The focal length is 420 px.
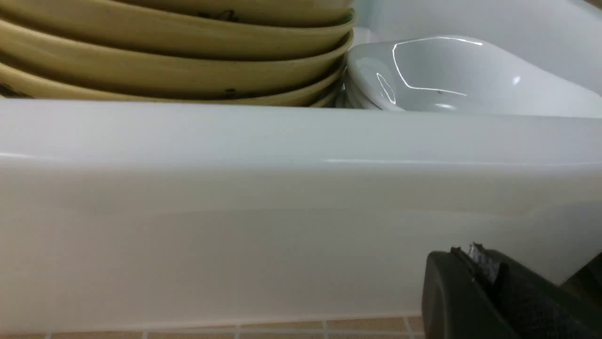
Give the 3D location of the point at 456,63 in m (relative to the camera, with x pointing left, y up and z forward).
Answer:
(-0.093, 0.067, 0.258)

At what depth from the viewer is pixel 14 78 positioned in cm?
16.9

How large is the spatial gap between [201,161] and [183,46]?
0.073m

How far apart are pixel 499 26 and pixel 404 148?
270mm

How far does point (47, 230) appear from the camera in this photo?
12.5 centimetres

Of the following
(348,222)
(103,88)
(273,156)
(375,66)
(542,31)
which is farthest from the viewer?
(542,31)

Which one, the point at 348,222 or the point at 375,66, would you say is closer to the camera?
the point at 348,222

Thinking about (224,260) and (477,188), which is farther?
(224,260)

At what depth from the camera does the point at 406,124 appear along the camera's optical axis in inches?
5.00

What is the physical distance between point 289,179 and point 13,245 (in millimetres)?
87

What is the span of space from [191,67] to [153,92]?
0.020m

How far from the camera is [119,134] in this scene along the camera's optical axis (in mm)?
110

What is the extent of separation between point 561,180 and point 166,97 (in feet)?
0.472

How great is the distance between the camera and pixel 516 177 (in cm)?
12.3

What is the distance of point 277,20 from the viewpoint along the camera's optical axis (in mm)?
176

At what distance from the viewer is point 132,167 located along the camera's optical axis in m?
0.106

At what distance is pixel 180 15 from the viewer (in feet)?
0.501

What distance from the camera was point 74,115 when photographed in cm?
11.3

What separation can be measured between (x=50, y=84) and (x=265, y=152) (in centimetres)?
10.6

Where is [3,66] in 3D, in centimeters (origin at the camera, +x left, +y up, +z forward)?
(11.9, 4.3, 16.8)

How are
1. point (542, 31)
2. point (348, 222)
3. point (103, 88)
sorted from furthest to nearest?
point (542, 31) > point (103, 88) > point (348, 222)

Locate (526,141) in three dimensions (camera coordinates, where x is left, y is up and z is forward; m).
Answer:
(-0.067, 0.010, 0.128)

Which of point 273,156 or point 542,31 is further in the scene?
point 542,31
